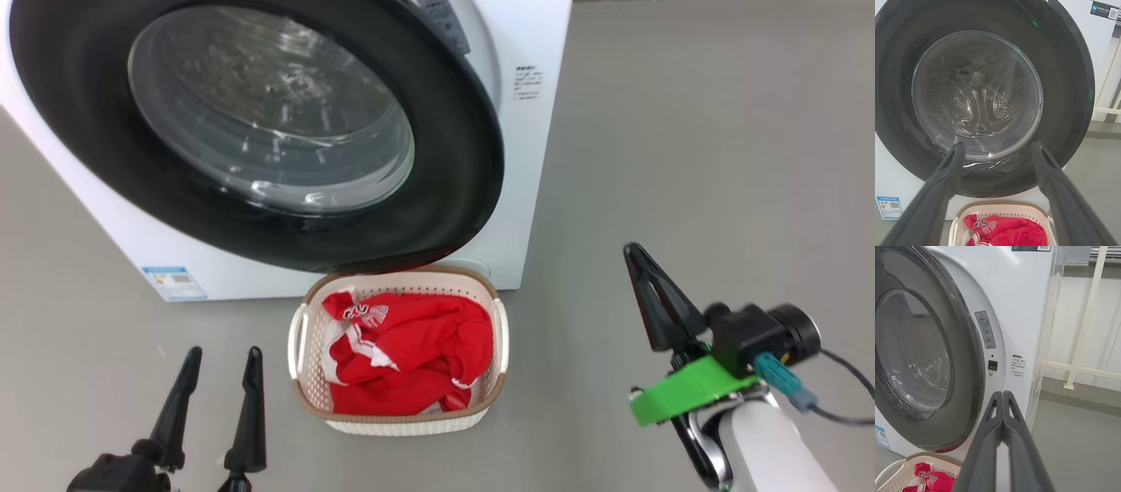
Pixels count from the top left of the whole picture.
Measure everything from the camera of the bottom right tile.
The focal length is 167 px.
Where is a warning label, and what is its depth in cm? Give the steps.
Location: (984, 330)
Edges: (980, 311), (991, 348)
Size in the image = √((991 - 980)² + (348 - 311)²) = 39 px
Actual size ≈ 8.3 cm
Depth = focal length · actual size / size in the image = 167 · 8.3 / 39 = 35.5 cm
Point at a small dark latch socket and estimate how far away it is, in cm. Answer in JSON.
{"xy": [993, 365], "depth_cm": 38.9}
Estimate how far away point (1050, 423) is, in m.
0.90
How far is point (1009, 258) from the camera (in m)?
0.29
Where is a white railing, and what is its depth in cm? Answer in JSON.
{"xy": [1103, 372], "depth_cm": 103.1}
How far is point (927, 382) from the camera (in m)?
0.52
